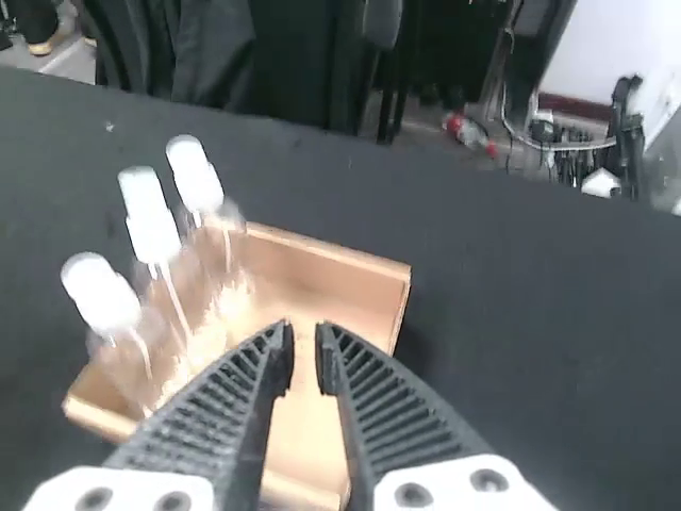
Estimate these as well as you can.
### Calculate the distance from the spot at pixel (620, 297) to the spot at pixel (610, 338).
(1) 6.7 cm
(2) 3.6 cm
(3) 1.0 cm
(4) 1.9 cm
(2) 3.6 cm

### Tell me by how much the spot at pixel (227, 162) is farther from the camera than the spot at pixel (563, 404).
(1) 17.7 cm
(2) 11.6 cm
(2) 11.6 cm

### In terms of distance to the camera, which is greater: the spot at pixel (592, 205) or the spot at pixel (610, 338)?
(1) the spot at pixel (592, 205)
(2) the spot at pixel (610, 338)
(1) the spot at pixel (592, 205)

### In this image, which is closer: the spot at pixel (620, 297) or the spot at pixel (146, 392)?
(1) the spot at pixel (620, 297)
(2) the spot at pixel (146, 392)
(2) the spot at pixel (146, 392)

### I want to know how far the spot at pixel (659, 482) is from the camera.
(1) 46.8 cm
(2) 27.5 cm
(2) 27.5 cm

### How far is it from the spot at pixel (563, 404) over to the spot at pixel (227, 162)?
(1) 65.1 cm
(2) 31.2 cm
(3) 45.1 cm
(2) 31.2 cm

